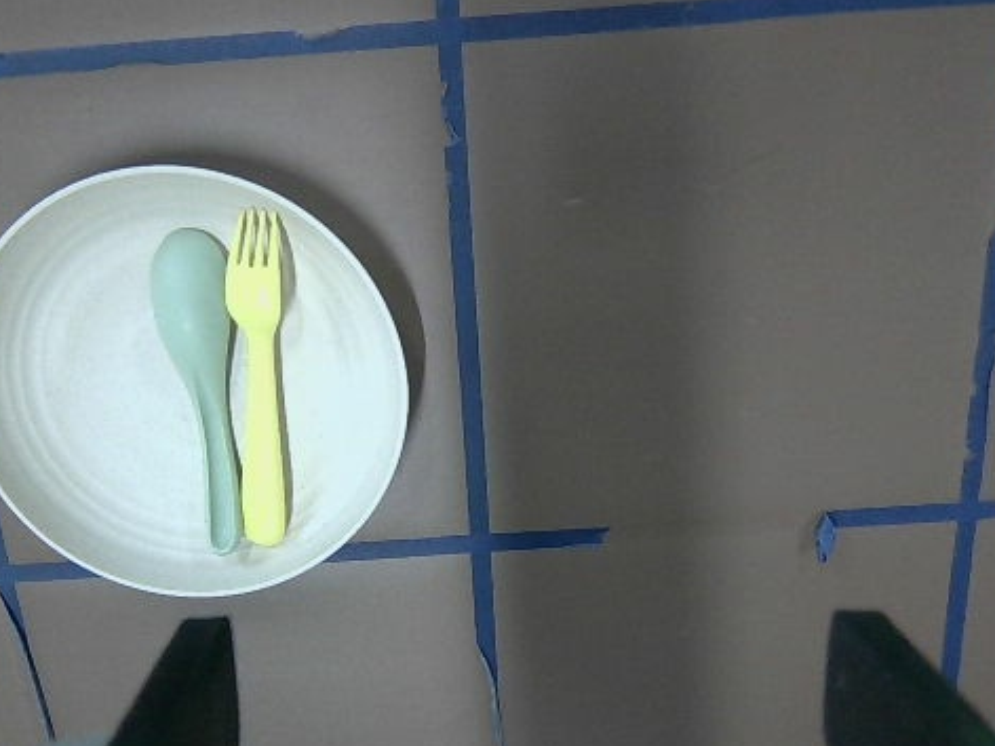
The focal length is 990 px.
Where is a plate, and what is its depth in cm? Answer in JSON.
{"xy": [72, 395], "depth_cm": 46.0}
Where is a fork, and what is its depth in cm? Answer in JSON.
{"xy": [256, 258], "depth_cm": 42.3}
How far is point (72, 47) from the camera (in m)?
0.412
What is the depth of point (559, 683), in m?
0.511
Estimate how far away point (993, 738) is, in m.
0.109
